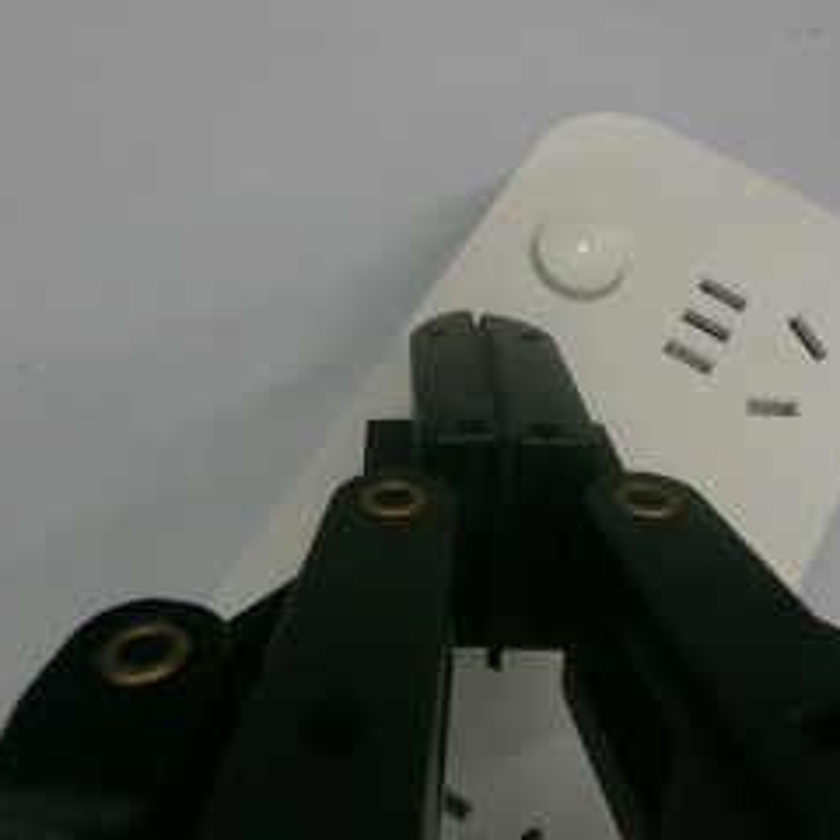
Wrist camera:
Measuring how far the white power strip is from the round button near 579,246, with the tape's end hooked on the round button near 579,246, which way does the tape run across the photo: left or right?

right

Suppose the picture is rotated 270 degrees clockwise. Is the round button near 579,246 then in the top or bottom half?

top

